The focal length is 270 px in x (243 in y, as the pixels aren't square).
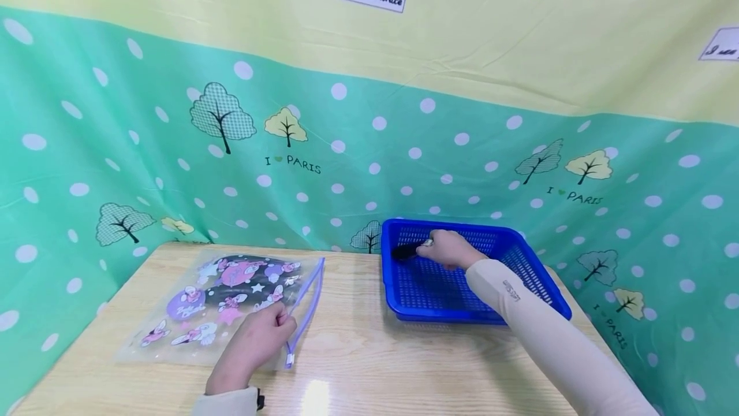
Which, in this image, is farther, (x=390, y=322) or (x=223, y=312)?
(x=390, y=322)

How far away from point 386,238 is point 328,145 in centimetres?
25.2

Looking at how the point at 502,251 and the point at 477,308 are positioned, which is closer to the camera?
the point at 477,308

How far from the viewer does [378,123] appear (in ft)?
1.601

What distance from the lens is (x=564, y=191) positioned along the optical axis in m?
0.588

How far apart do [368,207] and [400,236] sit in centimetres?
12.7

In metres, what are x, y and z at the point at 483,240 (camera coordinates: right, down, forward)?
(0.287, 0.094, 0.701)

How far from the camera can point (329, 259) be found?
658 mm

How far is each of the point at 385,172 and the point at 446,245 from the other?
0.675 ft

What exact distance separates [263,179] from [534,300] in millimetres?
501

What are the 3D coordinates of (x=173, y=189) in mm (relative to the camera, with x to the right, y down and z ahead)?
(-408, -42, 548)

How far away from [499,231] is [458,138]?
0.319 meters

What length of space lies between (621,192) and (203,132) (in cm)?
81.6

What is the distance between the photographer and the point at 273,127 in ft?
1.576

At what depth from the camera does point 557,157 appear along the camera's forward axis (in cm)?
56.1

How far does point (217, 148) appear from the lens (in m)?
0.469

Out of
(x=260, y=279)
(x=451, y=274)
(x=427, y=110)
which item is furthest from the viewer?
(x=451, y=274)

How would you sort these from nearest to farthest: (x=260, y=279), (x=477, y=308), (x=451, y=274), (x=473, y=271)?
(x=473, y=271), (x=260, y=279), (x=477, y=308), (x=451, y=274)

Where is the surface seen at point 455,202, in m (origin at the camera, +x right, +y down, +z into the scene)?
(0.191, -0.016, 0.628)

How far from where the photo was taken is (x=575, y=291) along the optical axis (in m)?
0.761

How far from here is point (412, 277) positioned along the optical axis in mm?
639

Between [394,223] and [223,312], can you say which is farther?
[394,223]

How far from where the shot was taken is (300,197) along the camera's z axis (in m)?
0.582
